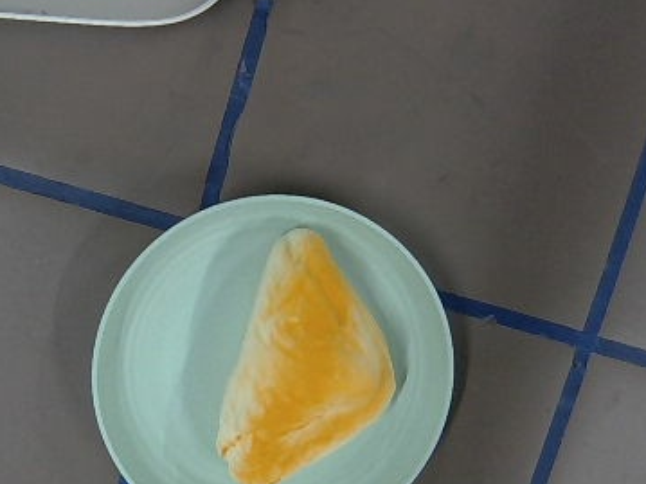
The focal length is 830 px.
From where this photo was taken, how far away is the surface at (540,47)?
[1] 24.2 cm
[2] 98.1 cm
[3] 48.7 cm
[3] 48.7 cm
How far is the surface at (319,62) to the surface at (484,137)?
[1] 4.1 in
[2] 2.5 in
[1] 4.1 in
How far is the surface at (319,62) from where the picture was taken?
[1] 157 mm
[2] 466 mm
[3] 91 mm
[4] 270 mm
[2] 466 mm
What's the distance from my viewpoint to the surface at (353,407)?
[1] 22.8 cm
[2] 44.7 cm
[2] 44.7 cm
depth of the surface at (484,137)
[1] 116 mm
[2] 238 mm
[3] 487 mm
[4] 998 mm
[3] 487 mm
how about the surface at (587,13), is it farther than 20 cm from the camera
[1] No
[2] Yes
[2] Yes
